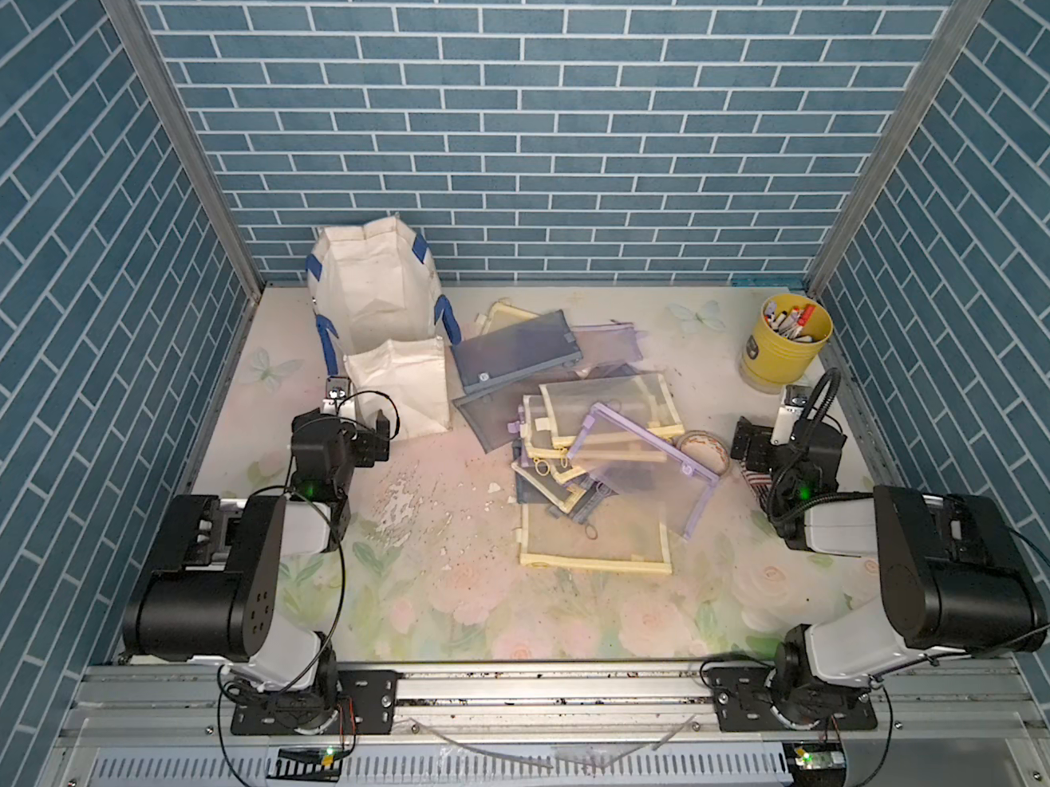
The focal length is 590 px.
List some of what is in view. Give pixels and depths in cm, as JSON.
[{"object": "aluminium front rail", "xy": [671, 705], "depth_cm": 76.5}, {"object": "pale purple mesh pouch back", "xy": [620, 340], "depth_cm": 112.6}]
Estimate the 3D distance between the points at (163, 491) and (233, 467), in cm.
11.2
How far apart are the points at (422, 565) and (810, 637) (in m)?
0.512
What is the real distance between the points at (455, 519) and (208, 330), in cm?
59.5
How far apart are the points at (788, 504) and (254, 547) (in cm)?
61.9
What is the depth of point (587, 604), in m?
0.834
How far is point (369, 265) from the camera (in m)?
1.052
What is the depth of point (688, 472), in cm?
92.1
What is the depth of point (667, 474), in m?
0.935
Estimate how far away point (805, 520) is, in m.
0.697
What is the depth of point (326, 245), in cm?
99.4
